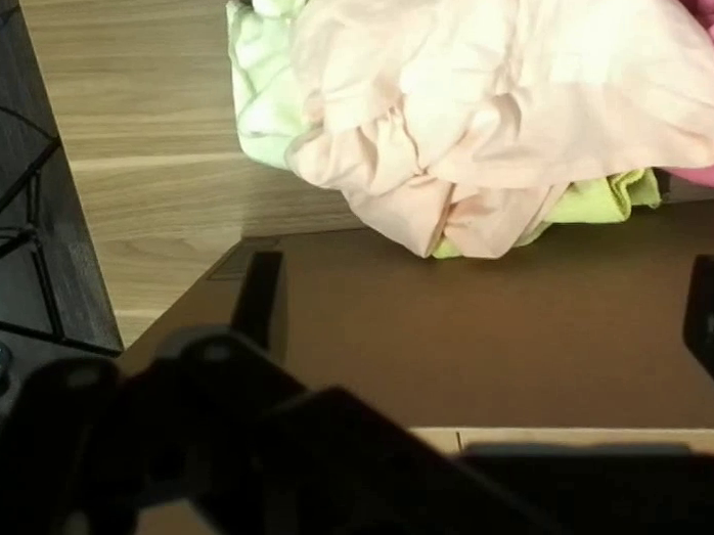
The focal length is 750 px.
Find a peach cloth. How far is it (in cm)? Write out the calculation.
Location: (505, 67)
Endpoints: (289, 166), (676, 0)
Span in the image = √((676 - 289)² + (166 - 0)²) = 421 px
True span ≈ 27.1 cm
Distance = focal length · true span / span in the image = 750 · 27.1 / 421 = 48.3 cm
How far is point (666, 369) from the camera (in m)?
0.377
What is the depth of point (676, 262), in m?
0.476
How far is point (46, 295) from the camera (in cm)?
168.9
